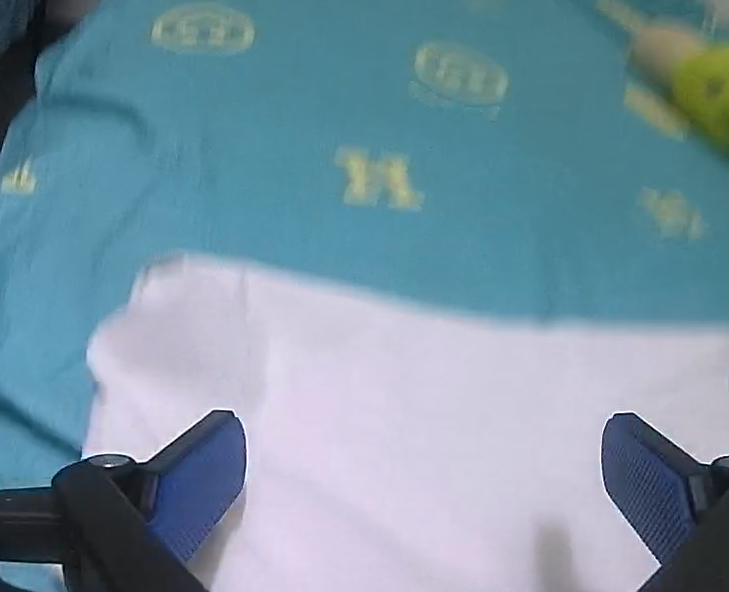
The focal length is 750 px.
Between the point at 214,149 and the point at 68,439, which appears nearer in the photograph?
the point at 68,439

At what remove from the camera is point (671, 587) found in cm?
6.9

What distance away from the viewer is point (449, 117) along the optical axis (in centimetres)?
50.3

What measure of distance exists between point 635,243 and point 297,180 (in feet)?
0.679

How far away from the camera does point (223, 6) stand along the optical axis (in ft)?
1.843

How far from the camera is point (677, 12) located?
0.987 metres

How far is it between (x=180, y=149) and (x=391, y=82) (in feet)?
0.655

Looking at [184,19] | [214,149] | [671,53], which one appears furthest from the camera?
[671,53]

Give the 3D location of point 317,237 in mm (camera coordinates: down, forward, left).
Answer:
(-28, 354, 23)

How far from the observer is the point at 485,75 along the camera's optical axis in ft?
1.931

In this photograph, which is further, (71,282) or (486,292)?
(486,292)

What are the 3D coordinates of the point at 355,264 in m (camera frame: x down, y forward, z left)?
(-0.015, 0.347, 0.004)

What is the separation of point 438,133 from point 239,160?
14.9 centimetres

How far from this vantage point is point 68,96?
1.401 feet

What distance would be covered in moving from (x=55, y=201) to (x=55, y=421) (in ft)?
0.485

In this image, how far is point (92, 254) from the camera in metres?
0.317

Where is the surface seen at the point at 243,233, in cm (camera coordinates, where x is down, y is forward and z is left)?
(-2.9, 34.5, 5.7)

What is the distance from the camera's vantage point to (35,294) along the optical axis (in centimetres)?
29.5

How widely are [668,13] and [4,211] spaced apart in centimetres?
97.2

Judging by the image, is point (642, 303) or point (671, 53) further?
point (671, 53)

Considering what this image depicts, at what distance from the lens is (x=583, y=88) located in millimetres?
630

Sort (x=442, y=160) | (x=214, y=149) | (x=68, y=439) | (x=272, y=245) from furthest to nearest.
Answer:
(x=442, y=160) > (x=214, y=149) > (x=272, y=245) > (x=68, y=439)

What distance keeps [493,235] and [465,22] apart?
14.33 inches
